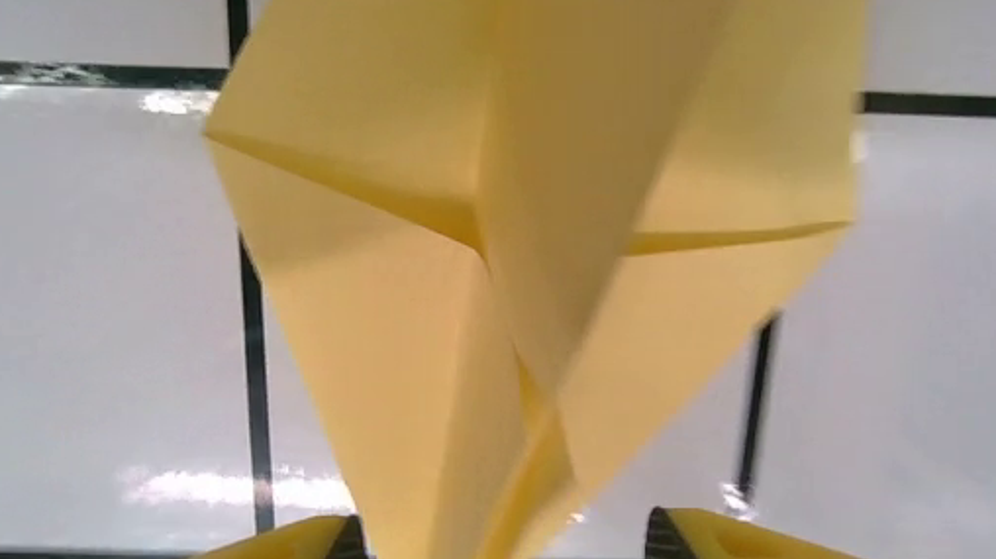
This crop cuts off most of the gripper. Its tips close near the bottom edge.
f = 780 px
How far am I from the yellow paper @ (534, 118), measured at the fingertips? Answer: 7.0 cm
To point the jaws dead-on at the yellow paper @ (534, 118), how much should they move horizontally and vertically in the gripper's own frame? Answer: 0.6 cm to the right and 3.6 cm up
